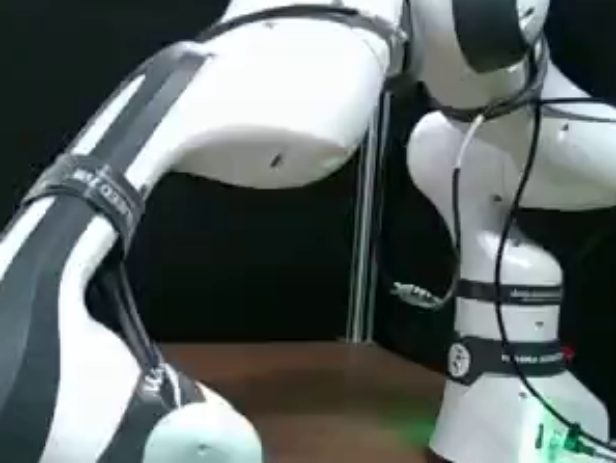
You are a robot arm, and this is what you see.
Question: Which would the camera see as farther away: the spot at pixel column 121, row 335 or the spot at pixel column 71, row 77?
Answer: the spot at pixel column 71, row 77

Question: Which would the camera see as farther away: the spot at pixel column 3, row 117 or the spot at pixel column 324, row 185?
Answer: the spot at pixel column 324, row 185

Question: Which would the camera see as farther away: the spot at pixel column 401, row 331 or the spot at pixel column 579, row 360?
Answer: the spot at pixel column 401, row 331

Question: From where this photo was taken, how far away is the spot at pixel column 612, row 420? (Unit: metres)
Answer: 0.98 meters

